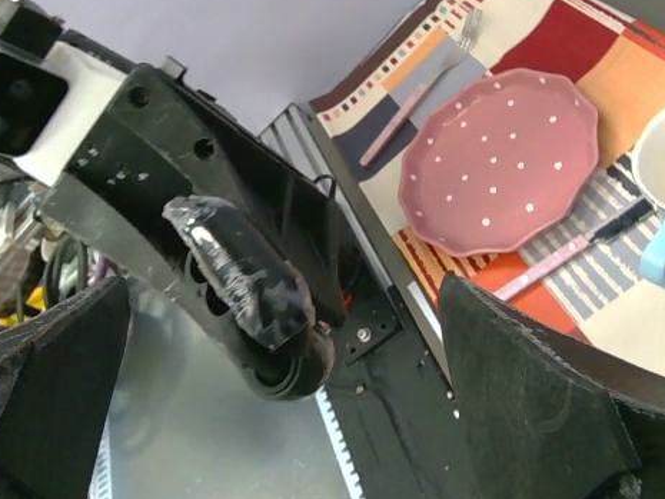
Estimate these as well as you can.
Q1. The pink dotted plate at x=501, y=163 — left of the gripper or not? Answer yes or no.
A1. No.

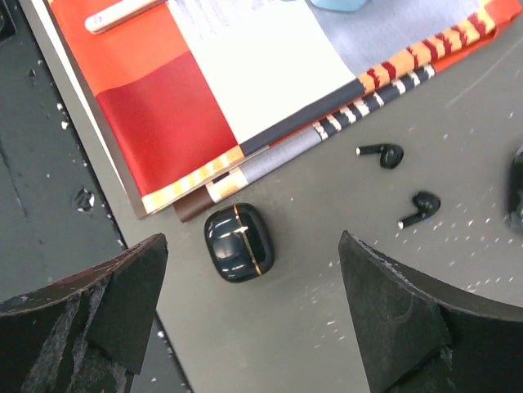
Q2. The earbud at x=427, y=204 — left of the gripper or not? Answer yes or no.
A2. No.

